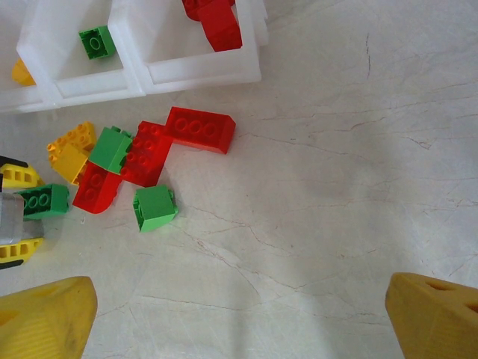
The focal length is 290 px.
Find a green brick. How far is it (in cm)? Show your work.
Pixel: (113, 143)
Edges: (103, 167), (120, 130)
Size in the image = √((120 − 103)² + (167 − 130)²) = 41 px
Real size ≈ 4.1 cm
Distance from the camera = focal length × real size ÷ size in the image = 290 × 4.1 ÷ 41 = 29.0 cm
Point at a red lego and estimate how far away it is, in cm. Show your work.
Pixel: (196, 129)
Edges: (195, 146), (203, 111)
Size in the image = √((203 − 195)² + (146 − 111)²) = 36 px
Real size ≈ 3.4 cm
Distance from the camera = focal length × real size ÷ size in the image = 290 × 3.4 ÷ 36 = 27.4 cm
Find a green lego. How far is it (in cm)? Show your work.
Pixel: (154, 207)
Edges: (150, 187), (160, 226)
Size in the image = √((160 − 150)² + (226 − 187)²) = 40 px
Real size ≈ 3.7 cm
Distance from the camera = focal length × real size ÷ size in the image = 290 × 3.7 ÷ 40 = 26.8 cm
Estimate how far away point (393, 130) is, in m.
0.233
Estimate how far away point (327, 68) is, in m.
0.264
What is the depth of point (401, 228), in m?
0.215
